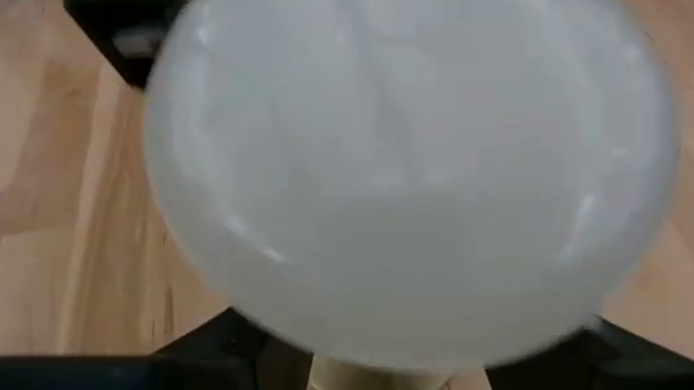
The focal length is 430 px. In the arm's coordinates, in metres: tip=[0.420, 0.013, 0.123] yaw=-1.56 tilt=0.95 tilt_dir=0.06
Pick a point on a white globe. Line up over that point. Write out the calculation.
White globe: pixel (411, 144)
Spot straight below the gripper: (395, 269)
Error right in the image ≈ 0.001 m
Error up in the image ≈ -0.005 m (as if seen from straight overhead; perspective puts the point's pixel above the landing spot)
Image right, in the arm's axes = (cos(yaw), sin(yaw)) = (cos(-1.56), sin(-1.56)) = (0.011, -1.000)
Image up, in the arm's axes = (-sin(yaw), cos(yaw)) = (1.000, 0.011)
Move = error right × image right + error up × image up = 0.001 × (0.011, -1.000) + (-0.005) × (1.000, 0.011) = (-0.005, -0.001) m
New position = tip + move = (0.420, 0.013) + (-0.005, -0.001) = (0.415, 0.012) m
Distance to move = √((-0.005)² + (-0.001)²) = 0.005 m
Lined up before the move (within 0.02 m)? 0.005 < 0.02, so yes
